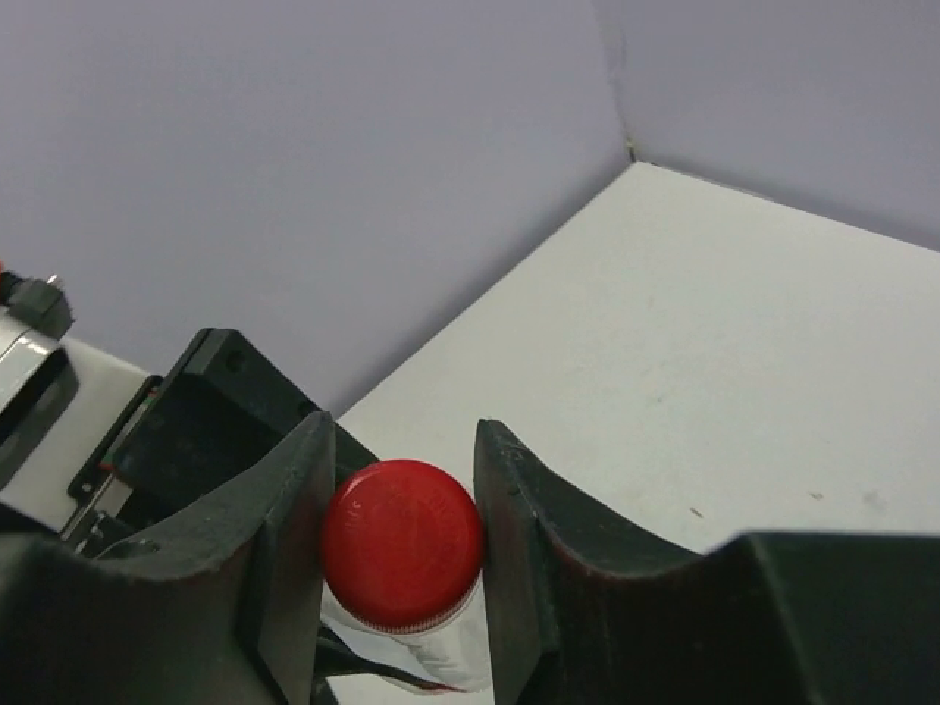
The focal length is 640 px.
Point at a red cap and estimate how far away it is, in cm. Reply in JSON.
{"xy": [401, 525], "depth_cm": 11.6}
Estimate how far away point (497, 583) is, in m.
0.081
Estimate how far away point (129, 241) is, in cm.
59.8
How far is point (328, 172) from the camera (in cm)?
66.8
